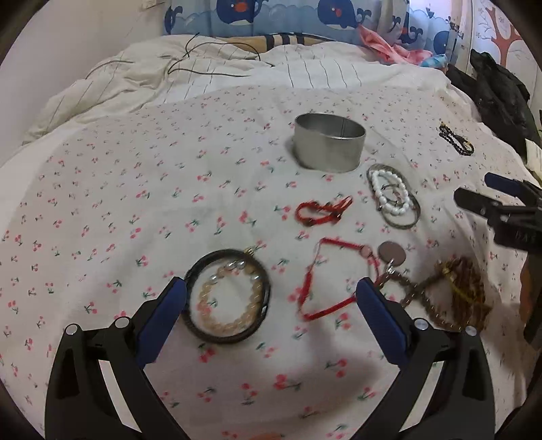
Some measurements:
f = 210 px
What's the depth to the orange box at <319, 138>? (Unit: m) This image doesn't seem to have an orange box in it.
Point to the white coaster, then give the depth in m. This image doesn't seem to have a white coaster in it.
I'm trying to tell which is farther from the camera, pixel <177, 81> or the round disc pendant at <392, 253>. pixel <177, 81>
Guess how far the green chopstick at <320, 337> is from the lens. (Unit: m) I don't see the green chopstick anywhere in the frame.
